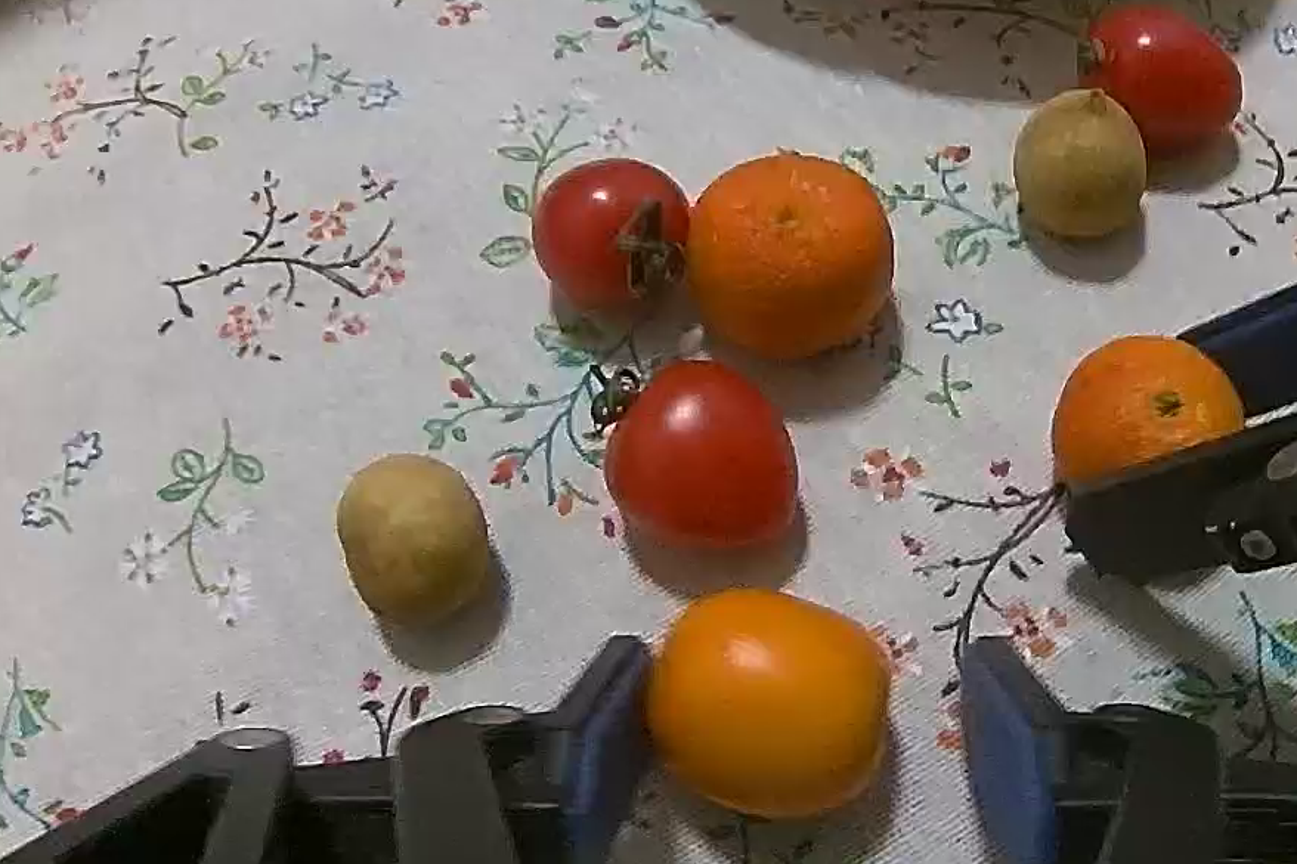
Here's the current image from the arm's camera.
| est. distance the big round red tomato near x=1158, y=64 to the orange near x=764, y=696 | 6 in. |
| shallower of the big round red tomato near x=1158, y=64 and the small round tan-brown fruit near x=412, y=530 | The small round tan-brown fruit. |
